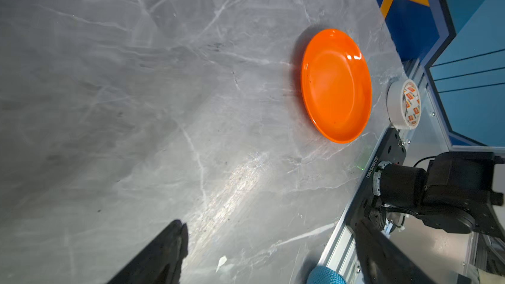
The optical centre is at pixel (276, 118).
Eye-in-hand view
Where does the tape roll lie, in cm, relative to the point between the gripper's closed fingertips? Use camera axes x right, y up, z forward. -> 26.1, 7.4, 29.2
